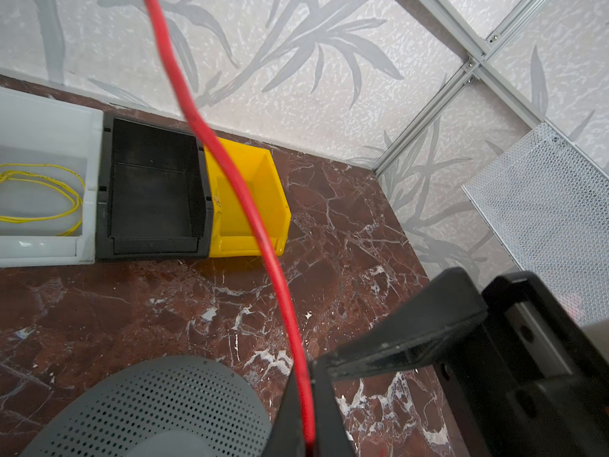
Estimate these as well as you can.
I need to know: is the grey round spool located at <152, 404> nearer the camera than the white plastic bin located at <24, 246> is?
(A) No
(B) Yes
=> B
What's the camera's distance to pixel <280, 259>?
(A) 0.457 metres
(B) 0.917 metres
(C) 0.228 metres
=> A
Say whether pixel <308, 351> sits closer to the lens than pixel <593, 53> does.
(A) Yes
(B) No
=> A
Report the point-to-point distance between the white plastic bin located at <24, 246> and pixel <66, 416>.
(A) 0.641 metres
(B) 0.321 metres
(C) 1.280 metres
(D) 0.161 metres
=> D
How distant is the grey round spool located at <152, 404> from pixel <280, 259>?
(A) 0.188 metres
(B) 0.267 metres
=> B
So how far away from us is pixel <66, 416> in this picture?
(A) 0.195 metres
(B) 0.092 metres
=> A
